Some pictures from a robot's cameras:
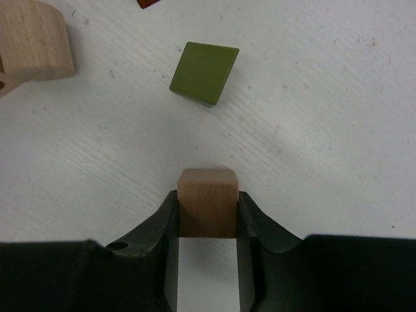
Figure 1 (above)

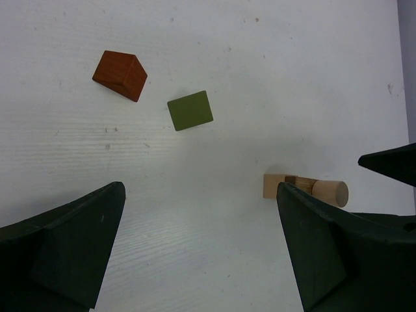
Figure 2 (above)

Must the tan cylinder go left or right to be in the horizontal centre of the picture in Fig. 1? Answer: right
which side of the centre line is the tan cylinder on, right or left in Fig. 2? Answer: right
